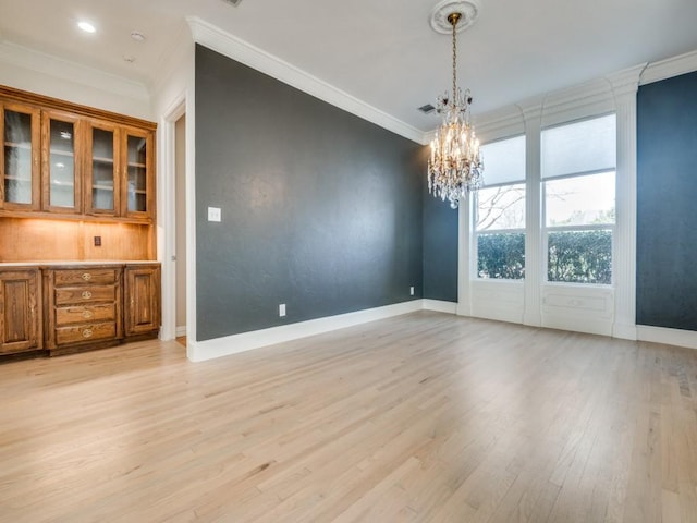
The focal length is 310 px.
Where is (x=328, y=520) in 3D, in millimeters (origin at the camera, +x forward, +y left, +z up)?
(1152, 74, -946)

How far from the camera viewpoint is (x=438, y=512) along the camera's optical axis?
3.92 feet

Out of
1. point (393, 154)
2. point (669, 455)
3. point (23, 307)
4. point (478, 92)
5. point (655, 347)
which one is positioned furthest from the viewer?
point (393, 154)

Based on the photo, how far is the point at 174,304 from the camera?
3648 millimetres

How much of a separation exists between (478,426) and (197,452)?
59.5 inches

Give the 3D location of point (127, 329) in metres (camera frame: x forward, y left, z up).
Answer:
(3.37, 2.36, -0.73)

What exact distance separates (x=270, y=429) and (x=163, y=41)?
11.7 feet

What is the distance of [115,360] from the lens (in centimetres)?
290

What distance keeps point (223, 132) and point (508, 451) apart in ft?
10.7

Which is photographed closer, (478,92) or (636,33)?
(636,33)

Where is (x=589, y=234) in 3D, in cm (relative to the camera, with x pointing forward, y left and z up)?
(402, -308, 34)

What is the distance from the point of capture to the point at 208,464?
147 cm

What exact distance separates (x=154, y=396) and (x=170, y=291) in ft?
5.40

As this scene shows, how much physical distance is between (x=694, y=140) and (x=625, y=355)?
7.96ft

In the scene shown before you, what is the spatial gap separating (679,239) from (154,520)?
500cm

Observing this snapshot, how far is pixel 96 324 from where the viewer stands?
3.15 metres

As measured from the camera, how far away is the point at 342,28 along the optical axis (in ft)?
9.45

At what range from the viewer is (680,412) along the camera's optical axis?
197cm

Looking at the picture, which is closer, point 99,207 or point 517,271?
point 99,207

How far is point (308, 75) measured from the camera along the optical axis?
143 inches

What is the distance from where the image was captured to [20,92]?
2.92 m

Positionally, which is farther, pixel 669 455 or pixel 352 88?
pixel 352 88

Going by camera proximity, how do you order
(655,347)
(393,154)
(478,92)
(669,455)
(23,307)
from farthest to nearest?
(393,154) > (478,92) > (655,347) > (23,307) > (669,455)
